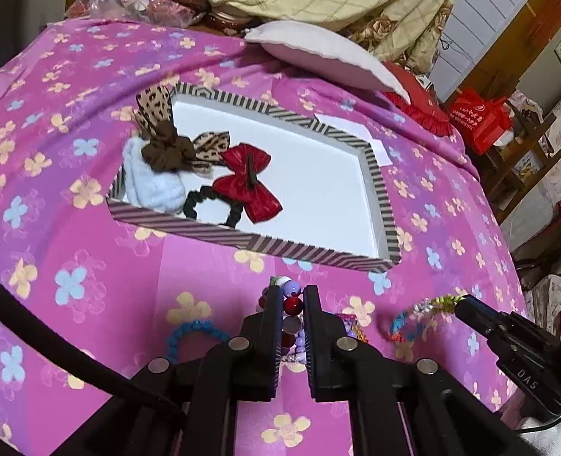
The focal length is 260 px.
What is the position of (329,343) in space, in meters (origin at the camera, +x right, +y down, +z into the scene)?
(0.015, 0.037, 0.077)

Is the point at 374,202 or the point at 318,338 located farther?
the point at 374,202

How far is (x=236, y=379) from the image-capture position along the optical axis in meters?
0.064

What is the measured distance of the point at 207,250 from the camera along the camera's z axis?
25.4 centimetres

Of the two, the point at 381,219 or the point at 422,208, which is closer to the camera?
the point at 381,219

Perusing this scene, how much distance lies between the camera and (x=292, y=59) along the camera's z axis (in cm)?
49.0

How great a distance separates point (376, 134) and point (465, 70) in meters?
1.104

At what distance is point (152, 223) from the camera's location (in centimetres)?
23.2

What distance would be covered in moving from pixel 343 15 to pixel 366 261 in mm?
832

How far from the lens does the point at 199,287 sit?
0.232 meters

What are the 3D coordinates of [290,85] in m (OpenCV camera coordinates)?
(0.018, -0.303, 0.497)

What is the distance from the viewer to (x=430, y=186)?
504 millimetres

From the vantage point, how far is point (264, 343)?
0.077m

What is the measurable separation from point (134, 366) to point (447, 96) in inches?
65.42

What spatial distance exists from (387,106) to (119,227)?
2.282 feet

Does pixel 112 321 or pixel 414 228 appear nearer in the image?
pixel 112 321

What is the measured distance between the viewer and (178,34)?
493mm
